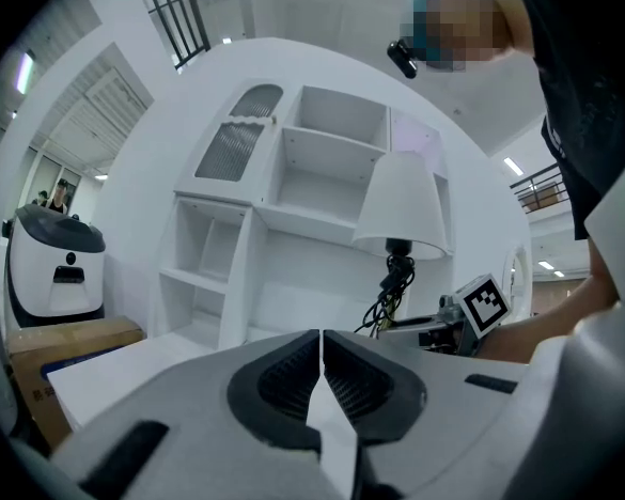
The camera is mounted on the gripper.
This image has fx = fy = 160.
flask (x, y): Flask not visible.
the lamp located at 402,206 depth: 20 cm.
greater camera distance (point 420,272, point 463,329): Point 420,272.
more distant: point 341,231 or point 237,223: Point 237,223.
